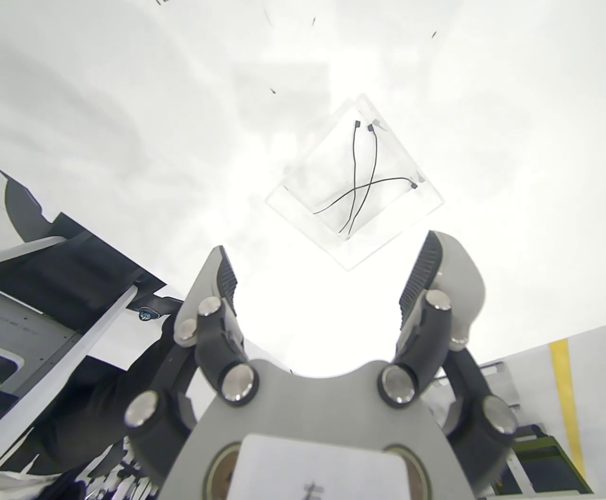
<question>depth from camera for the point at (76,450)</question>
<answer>The z-distance from the camera to the point at (76,450) is 61.1 cm.</answer>
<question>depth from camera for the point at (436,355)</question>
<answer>The z-distance from the camera to the point at (436,355) is 6.3 cm.</answer>
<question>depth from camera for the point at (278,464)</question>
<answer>The z-distance from the camera to the point at (278,464) is 4.6 cm.</answer>
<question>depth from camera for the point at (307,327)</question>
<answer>The z-distance from the camera to the point at (307,327) is 29.2 cm.</answer>
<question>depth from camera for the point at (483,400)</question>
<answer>The z-distance from the camera to the point at (483,400) is 6.2 cm.</answer>
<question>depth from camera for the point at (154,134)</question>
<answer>The z-distance from the camera to the point at (154,134) is 17.0 cm.</answer>
